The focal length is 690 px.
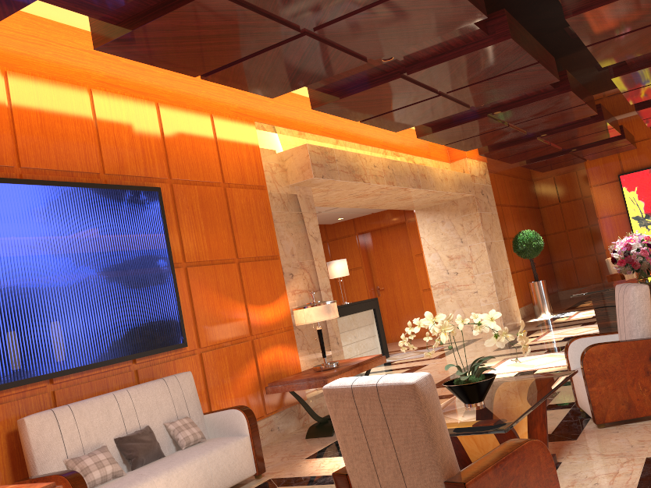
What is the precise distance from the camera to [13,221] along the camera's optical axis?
4926 mm

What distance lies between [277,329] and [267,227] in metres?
1.13

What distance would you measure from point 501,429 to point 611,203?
14.6 meters

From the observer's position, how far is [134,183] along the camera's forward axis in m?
6.09

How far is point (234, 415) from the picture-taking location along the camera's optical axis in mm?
5632

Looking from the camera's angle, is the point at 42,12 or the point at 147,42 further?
the point at 42,12

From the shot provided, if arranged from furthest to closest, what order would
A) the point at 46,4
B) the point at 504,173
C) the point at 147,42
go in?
the point at 504,173, the point at 46,4, the point at 147,42

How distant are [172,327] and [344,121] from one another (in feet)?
16.2

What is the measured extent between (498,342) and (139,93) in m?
4.06

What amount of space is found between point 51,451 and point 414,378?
118 inches

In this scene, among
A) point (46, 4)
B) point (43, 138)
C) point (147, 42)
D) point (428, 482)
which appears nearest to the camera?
point (428, 482)

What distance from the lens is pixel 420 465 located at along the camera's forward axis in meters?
2.61

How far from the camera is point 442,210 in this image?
45.5 feet

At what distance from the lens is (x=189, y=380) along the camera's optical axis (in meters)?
5.78

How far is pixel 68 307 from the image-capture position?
17.0 ft

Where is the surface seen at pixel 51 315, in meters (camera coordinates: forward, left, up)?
(5.04, 1.97, -0.51)

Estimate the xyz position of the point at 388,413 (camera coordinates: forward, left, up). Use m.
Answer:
(2.67, -0.24, -0.65)

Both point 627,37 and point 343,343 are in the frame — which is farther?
point 343,343

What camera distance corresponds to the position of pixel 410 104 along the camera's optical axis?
25.8ft

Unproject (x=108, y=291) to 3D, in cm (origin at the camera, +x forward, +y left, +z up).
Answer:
(553, 172, -38)

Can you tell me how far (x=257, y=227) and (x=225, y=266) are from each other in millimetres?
780

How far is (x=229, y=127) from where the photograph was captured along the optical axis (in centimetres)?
747

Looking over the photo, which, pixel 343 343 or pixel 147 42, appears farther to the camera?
pixel 343 343
